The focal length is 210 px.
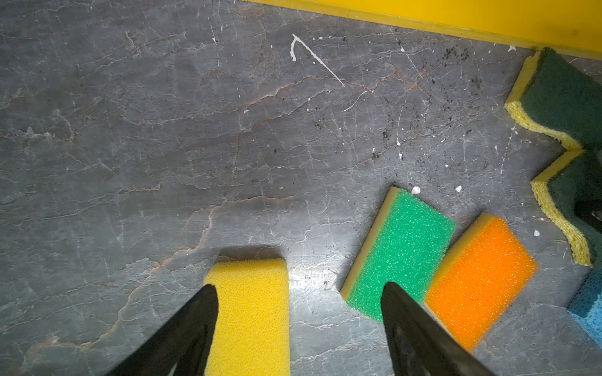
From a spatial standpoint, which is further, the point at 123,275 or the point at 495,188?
the point at 495,188

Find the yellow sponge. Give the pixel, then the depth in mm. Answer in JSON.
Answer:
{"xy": [251, 312], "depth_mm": 174}

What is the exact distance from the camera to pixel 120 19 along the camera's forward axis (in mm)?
190

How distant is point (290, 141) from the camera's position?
0.21m

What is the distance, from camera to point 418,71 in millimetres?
228

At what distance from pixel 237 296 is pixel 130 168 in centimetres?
14.2

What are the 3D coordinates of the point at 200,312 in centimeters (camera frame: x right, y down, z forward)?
(-3.9, 4.8, 8.1)

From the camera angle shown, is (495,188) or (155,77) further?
(495,188)

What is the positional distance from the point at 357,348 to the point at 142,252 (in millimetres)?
224

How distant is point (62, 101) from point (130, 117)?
0.181 ft

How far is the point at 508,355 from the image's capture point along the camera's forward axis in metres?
0.24

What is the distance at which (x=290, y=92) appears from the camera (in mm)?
209

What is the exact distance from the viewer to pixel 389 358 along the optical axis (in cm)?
21.7

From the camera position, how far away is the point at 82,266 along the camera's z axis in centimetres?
18.2

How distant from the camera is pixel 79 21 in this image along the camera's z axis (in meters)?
0.18

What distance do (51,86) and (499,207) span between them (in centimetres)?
45.6

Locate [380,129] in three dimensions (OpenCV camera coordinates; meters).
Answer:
(0.084, -0.048, 0.221)
